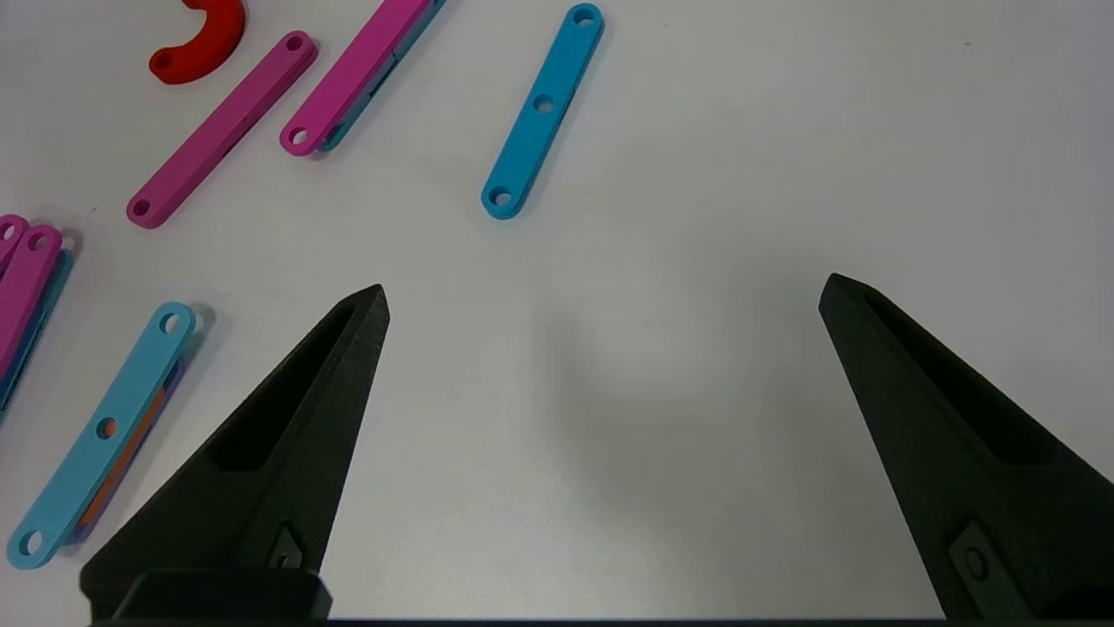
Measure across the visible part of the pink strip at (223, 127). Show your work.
Actual size ~ 12.6 cm
Endpoints: (135, 223), (309, 37)
Size in the image = sqrt((309 - 135)**2 + (223 - 37)**2) = 255 px
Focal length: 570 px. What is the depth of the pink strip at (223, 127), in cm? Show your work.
Distance = focal length * actual size / size in the image = 570 * 12.6 / 255 = 28.2 cm
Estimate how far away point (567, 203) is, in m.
0.252
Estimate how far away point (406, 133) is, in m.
0.274
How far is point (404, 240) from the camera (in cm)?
25.7
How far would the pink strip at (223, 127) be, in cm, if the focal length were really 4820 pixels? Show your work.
Distance = focal length * actual size / size in the image = 4820 * 12.6 / 255 = 238.2 cm
